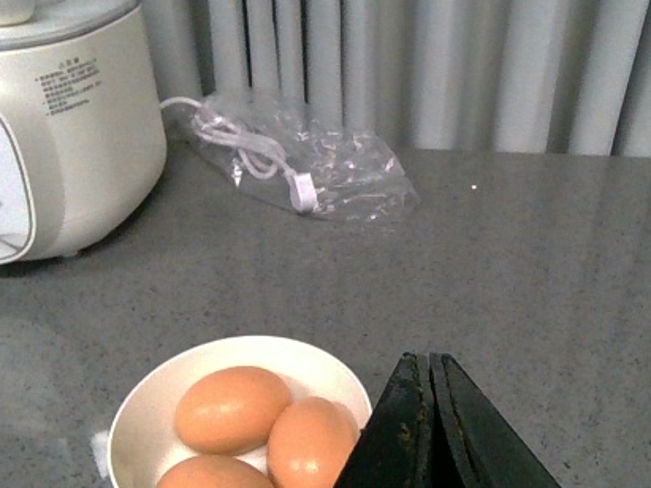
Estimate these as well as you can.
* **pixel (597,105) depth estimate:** 63.7 centimeters
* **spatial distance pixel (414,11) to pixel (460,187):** 18.7 centimeters
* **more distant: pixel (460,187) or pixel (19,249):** Pixel (460,187)
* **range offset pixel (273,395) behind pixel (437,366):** 22.4 centimeters
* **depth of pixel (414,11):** 62.4 centimeters
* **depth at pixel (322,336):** 41.2 centimeters
